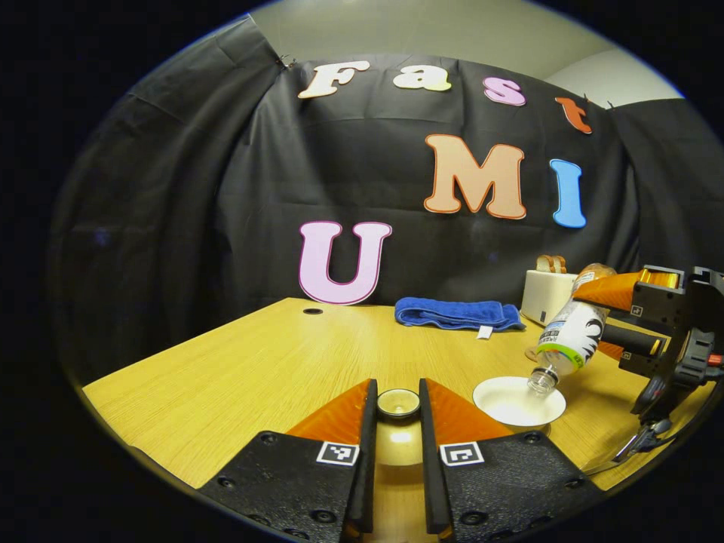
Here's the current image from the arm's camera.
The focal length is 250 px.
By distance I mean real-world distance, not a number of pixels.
distance from the spot at pixel column 216, row 295 to the spot at pixel column 491, row 362: 84.6 cm.
the spot at pixel column 586, row 157 to the spot at pixel column 332, row 242 dist: 115.0 cm.
farther from viewpoint the spot at pixel column 491, row 362 vs the spot at pixel column 216, row 295: The spot at pixel column 216, row 295.
depth reading for the spot at pixel column 332, row 242: 81.5 cm.
